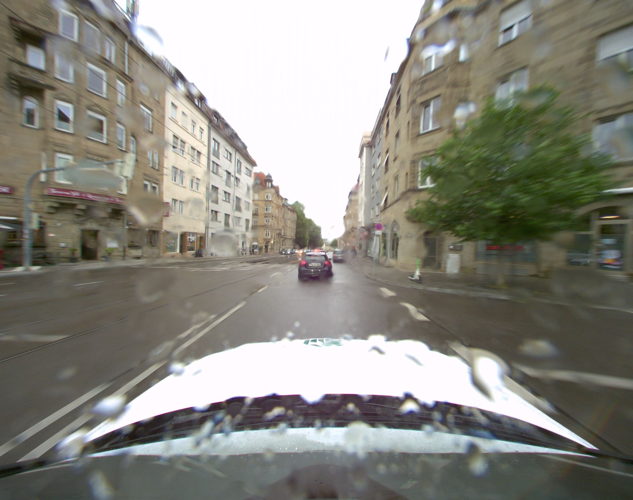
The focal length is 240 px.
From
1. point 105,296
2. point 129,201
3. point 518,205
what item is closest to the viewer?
point 518,205

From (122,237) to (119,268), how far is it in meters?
4.94

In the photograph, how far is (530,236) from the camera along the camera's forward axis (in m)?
7.85

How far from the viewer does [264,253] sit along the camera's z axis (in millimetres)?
67331

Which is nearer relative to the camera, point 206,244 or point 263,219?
point 206,244

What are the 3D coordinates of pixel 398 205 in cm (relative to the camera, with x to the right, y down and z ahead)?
(621, -335, 1806)

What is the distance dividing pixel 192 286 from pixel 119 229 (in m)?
16.2

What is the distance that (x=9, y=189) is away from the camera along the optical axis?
15498mm

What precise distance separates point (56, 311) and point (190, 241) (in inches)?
1072

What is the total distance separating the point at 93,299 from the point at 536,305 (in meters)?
12.4

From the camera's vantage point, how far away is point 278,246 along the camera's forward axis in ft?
259

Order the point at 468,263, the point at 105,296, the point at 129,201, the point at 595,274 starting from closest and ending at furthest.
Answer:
the point at 105,296 → the point at 595,274 → the point at 468,263 → the point at 129,201

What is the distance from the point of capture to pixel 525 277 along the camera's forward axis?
449 inches

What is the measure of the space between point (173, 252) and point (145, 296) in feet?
76.2

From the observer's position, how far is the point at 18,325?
466 centimetres

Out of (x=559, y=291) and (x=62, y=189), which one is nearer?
(x=559, y=291)

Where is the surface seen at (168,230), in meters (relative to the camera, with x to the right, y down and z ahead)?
(-16.30, -2.11, 26.47)

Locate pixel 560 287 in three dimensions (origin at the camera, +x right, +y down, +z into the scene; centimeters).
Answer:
(911, 139, 879)

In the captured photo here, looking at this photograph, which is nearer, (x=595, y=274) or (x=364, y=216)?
(x=595, y=274)

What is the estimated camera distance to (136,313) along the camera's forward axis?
18.8 feet

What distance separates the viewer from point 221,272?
15208 millimetres

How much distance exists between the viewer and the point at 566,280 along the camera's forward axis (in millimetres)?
10111

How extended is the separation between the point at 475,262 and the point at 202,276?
597 inches
